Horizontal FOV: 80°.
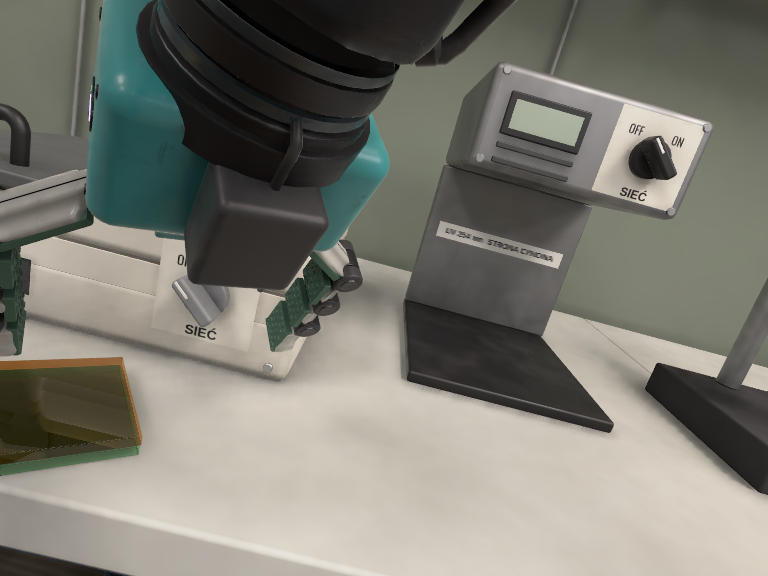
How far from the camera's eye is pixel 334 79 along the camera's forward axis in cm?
10.8

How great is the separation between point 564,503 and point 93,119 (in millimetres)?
333

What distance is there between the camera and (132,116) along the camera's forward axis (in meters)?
0.108

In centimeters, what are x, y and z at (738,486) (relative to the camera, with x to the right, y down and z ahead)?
(30.9, 17.3, 39.7)

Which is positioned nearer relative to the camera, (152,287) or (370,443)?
(370,443)

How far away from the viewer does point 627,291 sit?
903 mm

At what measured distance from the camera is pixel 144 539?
0.213 metres

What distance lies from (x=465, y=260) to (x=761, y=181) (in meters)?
0.652

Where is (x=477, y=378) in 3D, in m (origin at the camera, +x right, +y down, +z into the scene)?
(0.090, 0.087, 0.439)

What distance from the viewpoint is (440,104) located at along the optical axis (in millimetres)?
822

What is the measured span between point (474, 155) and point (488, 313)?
0.279 metres

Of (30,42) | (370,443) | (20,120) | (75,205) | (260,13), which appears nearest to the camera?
(260,13)

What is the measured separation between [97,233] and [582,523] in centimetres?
38.6

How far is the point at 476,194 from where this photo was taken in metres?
0.588

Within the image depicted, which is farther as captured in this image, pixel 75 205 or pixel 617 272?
pixel 617 272

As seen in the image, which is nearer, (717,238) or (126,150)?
(126,150)

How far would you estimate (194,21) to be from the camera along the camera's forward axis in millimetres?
101

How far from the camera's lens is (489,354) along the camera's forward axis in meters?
0.513

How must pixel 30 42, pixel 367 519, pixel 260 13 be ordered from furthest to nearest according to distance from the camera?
pixel 30 42 → pixel 367 519 → pixel 260 13

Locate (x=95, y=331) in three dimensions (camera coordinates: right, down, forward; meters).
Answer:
(-0.221, 0.033, 0.350)

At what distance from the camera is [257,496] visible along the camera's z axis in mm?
243

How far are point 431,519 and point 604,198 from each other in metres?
0.313

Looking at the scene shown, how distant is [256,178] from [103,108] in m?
0.038
